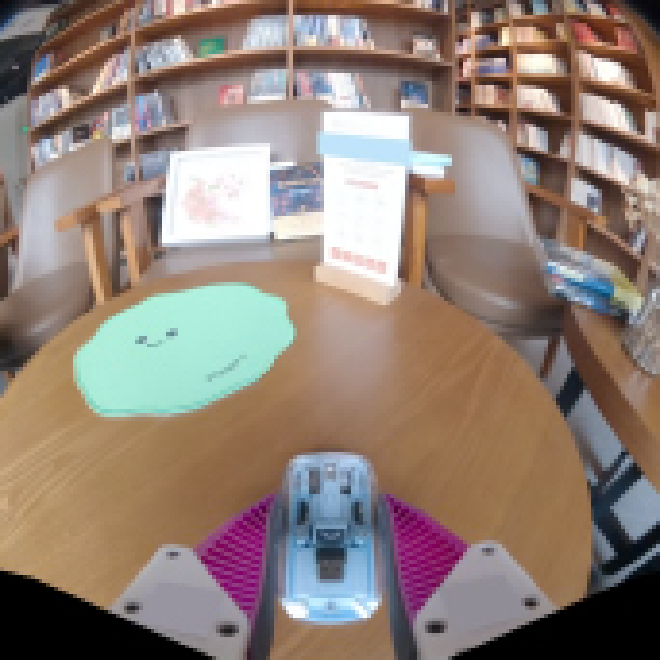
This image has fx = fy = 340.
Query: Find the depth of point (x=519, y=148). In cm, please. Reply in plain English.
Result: Around 231.0cm.
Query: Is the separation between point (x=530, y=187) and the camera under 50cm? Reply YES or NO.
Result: NO.
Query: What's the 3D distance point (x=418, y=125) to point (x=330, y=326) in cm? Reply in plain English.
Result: I get 86.5cm.
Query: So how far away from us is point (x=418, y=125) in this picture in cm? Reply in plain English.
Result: Close to 87.7cm.
